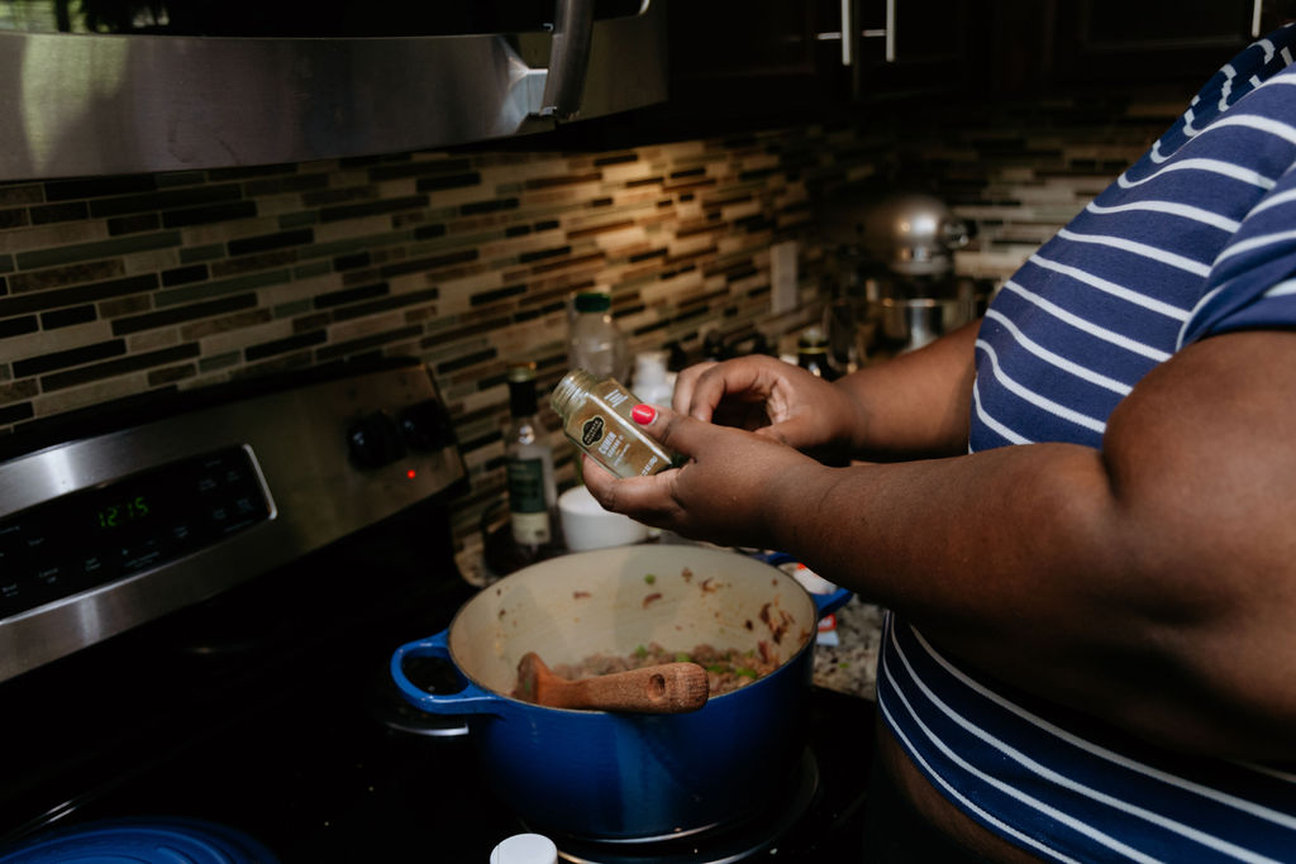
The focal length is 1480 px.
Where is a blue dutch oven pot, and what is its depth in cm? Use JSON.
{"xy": [629, 748], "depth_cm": 100.9}
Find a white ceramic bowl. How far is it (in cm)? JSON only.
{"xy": [595, 524], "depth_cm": 140.7}
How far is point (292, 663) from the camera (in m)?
1.246
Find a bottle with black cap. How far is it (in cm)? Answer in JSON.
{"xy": [528, 463], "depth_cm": 142.5}
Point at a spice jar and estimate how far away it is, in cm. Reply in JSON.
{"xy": [606, 425], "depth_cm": 101.8}
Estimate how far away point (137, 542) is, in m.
1.112
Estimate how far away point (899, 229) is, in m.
1.922
